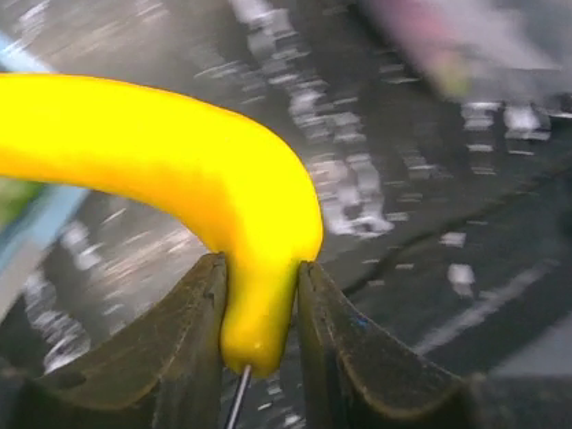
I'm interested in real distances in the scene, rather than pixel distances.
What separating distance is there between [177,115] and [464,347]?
36.4 cm

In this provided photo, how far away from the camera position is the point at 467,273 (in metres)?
0.464

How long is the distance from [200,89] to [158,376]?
1.027ft

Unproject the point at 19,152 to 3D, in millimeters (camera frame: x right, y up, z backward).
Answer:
(-80, 19, -175)

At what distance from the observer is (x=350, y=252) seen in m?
0.423

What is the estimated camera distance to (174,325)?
0.097 m

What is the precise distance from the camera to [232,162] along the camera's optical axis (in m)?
0.164

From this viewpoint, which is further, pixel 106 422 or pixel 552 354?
pixel 552 354

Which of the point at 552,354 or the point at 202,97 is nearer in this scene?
the point at 202,97

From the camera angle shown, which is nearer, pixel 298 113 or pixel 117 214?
pixel 117 214

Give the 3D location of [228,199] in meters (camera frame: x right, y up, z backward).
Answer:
(-0.015, 0.004, -0.158)

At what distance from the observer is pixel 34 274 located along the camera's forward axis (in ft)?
1.119

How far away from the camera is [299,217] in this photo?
16.0 cm

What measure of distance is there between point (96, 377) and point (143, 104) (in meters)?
0.112

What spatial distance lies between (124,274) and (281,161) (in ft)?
0.728

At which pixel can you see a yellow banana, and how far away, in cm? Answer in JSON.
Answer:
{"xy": [111, 151], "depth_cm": 16.9}

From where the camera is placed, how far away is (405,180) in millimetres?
433

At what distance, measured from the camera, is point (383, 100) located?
42.0 centimetres
